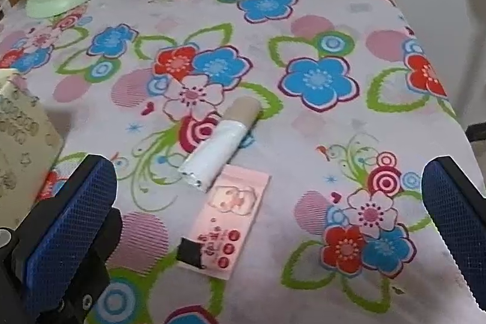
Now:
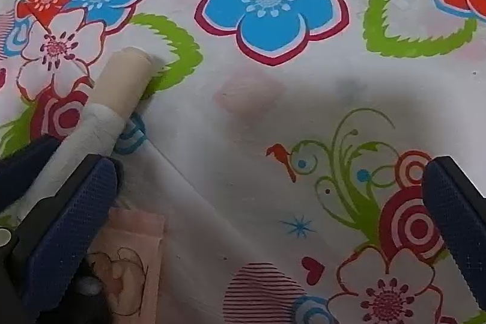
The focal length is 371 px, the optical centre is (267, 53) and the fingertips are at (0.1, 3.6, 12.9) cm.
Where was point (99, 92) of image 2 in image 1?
[232, 116]
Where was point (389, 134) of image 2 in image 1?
[375, 144]
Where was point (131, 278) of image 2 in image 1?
[248, 199]
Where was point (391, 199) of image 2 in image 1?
[373, 170]
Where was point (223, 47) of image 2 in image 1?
[294, 102]
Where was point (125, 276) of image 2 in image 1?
[245, 198]
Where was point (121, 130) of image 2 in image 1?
[243, 136]
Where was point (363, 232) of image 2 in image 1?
[359, 183]
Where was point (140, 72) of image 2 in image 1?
[256, 109]
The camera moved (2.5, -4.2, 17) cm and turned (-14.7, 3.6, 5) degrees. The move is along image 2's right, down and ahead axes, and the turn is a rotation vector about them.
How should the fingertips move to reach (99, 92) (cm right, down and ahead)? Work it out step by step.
Same point in image 1: (232, 116)
Lens distortion: too large to triangulate
Estimated depth ≈ 15.2 cm
Right of the camera ≈ -7.5 cm
Down from the camera ≈ 1.7 cm
From the fingertips = (right, down, depth) - fingertips = (-7.5, 1.7, 15.2) - (0.1, 3.6, 12.9) = (-7.6, -1.9, 2.3) cm
If I closed now, would that point be between the fingertips? no
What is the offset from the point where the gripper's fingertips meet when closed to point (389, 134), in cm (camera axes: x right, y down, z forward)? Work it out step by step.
Same point in image 1: (375, 144)
Lens distortion: small
Corrected for the turn = (375, 144) rotated by (14.7, -3.6, -5) degrees = (351, 38)
Parallax in y = 38 - 134 = -96 px
Pixels from centre = 38 - 53 = -15 px
Depth = (focal length · move down - pixels from centre · move ahead) / parallax = (371 · (-4.2) - (-15) · 17) / (-96) = (-1558.2 - (-255)) / (-96) = -1303.2 / (-96) = 13.6 cm
Right of the camera ≈ 4.7 cm
Down from the camera ≈ 3.1 cm
From the fingertips = (right, down, depth) - fingertips = (4.7, 3.1, 13.6) - (0.1, 3.6, 12.9) = (4.6, -0.5, 0.7) cm
If I closed now, would that point be between the fingertips? maybe
